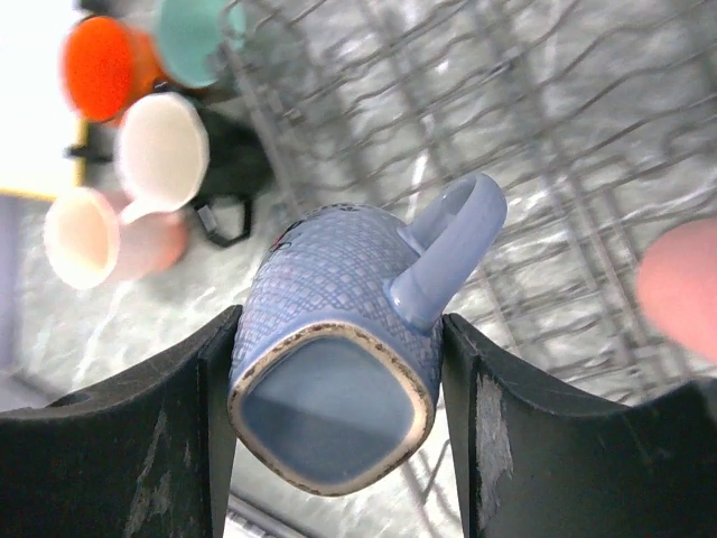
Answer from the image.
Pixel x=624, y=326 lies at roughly 317 mm from the camera.
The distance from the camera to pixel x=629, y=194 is 307 mm.
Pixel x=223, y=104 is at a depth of 424 mm.
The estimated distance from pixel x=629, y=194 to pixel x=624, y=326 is 95 mm.
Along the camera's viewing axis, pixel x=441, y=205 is 129 mm out.
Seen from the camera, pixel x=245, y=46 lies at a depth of 316 mm.
